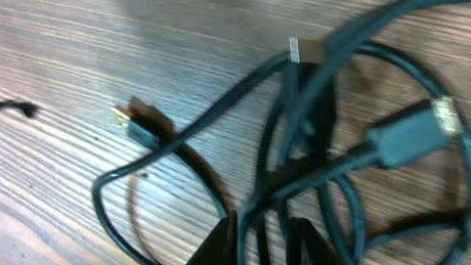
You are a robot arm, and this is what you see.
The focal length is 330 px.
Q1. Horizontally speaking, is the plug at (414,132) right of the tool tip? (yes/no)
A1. yes

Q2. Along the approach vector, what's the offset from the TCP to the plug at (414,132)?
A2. About 15 millimetres.

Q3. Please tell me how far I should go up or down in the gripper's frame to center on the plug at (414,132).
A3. Up 25 millimetres.

